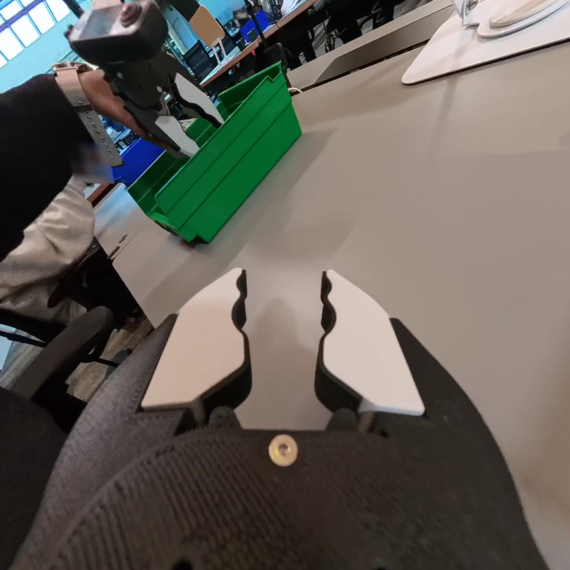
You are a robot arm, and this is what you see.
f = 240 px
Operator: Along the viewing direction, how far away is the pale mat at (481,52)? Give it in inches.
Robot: approximately 11.1 in
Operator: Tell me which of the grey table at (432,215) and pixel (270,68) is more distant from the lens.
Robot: pixel (270,68)
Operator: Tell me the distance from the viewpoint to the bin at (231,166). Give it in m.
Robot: approximately 0.362 m
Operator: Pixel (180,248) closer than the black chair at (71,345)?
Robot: no
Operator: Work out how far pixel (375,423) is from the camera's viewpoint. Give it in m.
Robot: approximately 0.064 m
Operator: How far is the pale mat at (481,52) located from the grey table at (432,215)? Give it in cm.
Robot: approximately 25.3 cm
